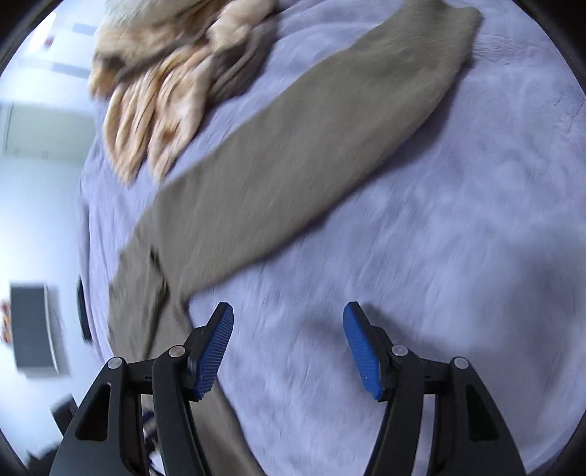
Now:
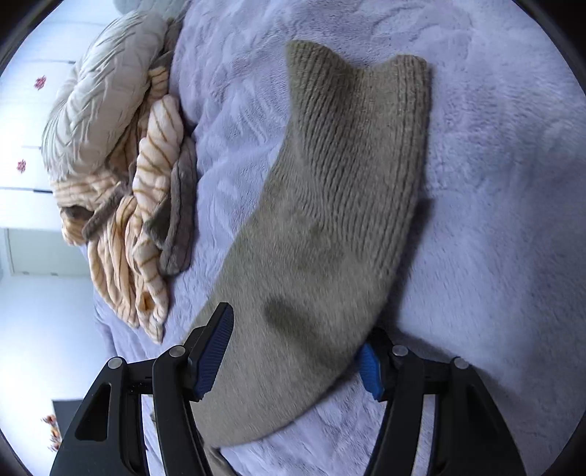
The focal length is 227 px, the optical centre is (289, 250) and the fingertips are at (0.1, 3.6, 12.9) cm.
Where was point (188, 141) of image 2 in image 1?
[273, 17]
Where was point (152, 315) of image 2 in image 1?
[169, 147]
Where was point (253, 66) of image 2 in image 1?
out of view
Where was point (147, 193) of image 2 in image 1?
[229, 31]
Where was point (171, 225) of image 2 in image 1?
[241, 59]
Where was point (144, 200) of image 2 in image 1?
[223, 35]
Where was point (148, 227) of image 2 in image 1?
[217, 54]
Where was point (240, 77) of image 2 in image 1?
out of view
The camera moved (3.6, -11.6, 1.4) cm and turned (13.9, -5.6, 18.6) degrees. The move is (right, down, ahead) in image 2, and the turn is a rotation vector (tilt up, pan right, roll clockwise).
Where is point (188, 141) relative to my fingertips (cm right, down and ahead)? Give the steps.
Same point in image 1: (273, 17)
Lens distortion: too large to triangulate
Estimated depth ≈ 25.1 cm
Right of the camera ≈ -13.2 cm
Down from the camera ≈ -14.2 cm
From the fingertips = (right, down, depth) - fingertips = (-13.2, -14.2, 25.1) - (0.1, 3.6, 12.9) = (-13.3, -17.8, 12.2) cm
Between the fingers? no
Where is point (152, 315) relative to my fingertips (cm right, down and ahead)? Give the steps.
Same point in image 1: (169, 147)
Lens distortion: too large to triangulate
Estimated depth ≈ 28.1 cm
Right of the camera ≈ -20.2 cm
Down from the camera ≈ 9.7 cm
From the fingertips = (right, down, depth) - fingertips = (-20.2, 9.7, 28.1) - (0.1, 3.6, 12.9) = (-20.3, 6.1, 15.2) cm
Between the fingers? no
